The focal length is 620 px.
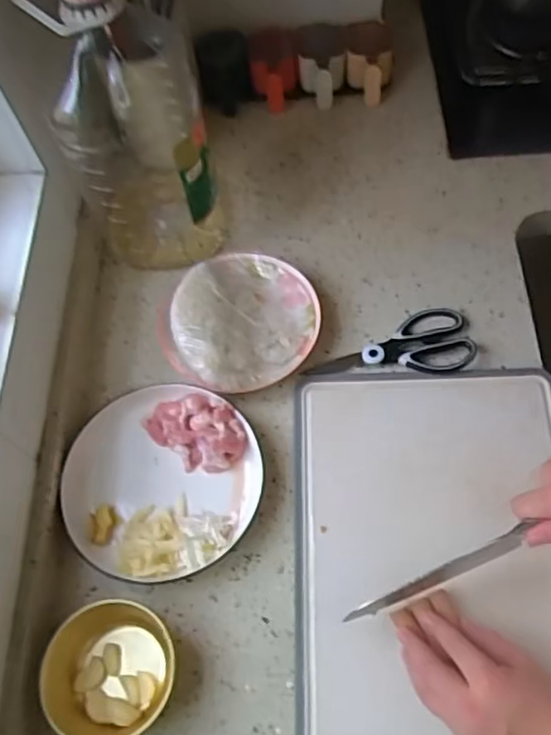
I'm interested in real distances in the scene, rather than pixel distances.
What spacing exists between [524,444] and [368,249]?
303 millimetres

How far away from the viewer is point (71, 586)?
615mm

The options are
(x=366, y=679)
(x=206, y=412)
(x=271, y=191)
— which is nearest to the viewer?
(x=366, y=679)

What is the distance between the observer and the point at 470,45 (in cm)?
92.9

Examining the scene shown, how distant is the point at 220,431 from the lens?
65.0 cm

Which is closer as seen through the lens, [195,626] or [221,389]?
[195,626]

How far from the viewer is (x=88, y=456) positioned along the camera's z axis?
66.0 cm

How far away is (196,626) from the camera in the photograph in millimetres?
602

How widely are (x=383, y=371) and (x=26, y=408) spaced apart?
37.7 cm

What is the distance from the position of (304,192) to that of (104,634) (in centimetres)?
57.1

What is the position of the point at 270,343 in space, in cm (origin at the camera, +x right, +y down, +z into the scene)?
(-0.5, -2.7, 70.0)

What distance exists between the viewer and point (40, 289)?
683 mm

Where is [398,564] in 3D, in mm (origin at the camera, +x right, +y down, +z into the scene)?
(121, 194, 606)

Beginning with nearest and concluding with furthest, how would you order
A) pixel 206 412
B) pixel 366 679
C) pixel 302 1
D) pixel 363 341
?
pixel 366 679 < pixel 206 412 < pixel 363 341 < pixel 302 1

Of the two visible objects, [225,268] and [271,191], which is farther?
[271,191]

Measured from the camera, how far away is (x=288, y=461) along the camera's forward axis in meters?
0.667

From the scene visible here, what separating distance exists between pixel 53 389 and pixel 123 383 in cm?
7.6

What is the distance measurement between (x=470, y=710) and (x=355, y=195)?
61.0 centimetres

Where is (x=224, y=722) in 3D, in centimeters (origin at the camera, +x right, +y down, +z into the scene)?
(-4.6, 32.1, 56.5)

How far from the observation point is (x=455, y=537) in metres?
0.613

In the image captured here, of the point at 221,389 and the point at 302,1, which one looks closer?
the point at 221,389

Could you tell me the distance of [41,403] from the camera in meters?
0.648

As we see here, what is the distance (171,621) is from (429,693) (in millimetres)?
249
